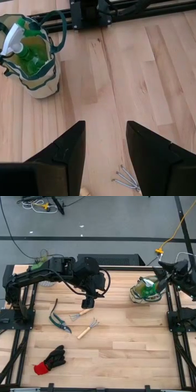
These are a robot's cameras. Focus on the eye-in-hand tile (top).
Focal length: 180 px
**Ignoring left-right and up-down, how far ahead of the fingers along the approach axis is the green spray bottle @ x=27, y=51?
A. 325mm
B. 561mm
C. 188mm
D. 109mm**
A

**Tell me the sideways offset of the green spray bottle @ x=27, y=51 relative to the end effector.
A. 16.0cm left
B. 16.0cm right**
A

